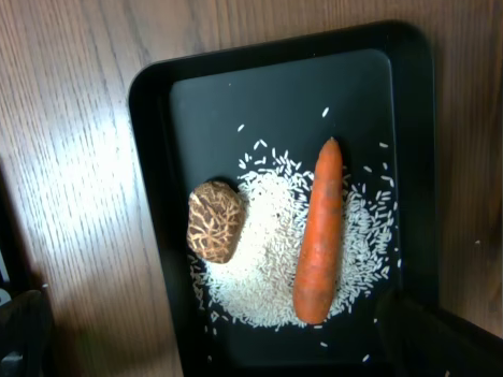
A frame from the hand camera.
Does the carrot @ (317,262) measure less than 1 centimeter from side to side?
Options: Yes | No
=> No
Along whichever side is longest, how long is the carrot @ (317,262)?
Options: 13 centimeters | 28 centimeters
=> 13 centimeters
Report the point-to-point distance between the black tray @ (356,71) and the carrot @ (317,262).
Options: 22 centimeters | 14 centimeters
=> 14 centimeters
